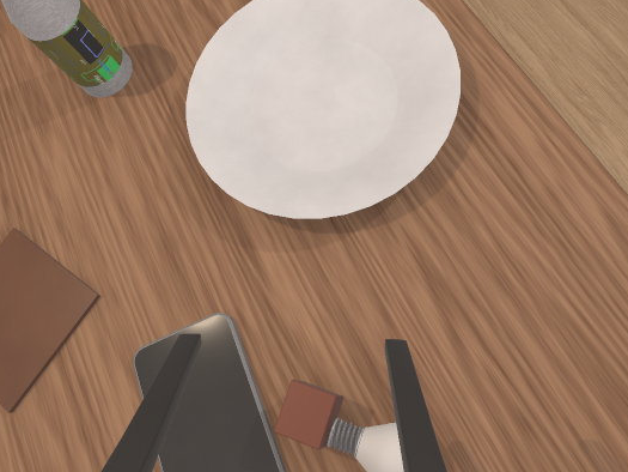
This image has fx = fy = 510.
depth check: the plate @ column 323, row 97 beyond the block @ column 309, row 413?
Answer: yes
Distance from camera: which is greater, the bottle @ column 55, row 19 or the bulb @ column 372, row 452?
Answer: the bottle
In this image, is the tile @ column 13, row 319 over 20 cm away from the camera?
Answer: yes
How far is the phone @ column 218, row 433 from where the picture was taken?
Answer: approx. 31.0 cm
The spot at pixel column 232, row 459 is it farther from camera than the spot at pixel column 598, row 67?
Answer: no
